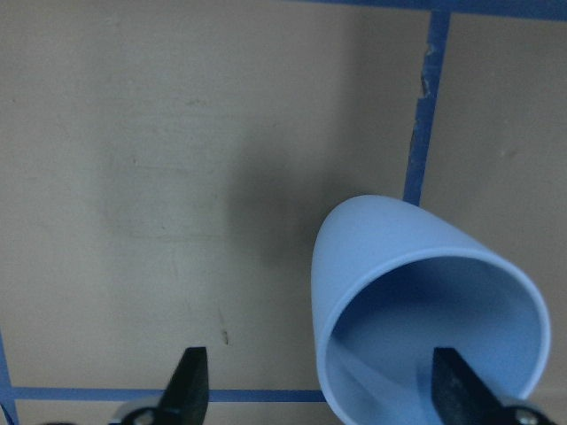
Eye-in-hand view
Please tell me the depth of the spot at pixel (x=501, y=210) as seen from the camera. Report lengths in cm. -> about 23.7 cm
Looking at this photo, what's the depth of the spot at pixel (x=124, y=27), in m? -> about 0.194 m
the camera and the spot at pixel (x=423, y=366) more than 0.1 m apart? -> yes
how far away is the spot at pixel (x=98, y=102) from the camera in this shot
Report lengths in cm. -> about 20.3 cm
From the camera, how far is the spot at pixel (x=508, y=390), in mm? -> about 154 mm
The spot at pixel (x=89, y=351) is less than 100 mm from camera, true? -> no
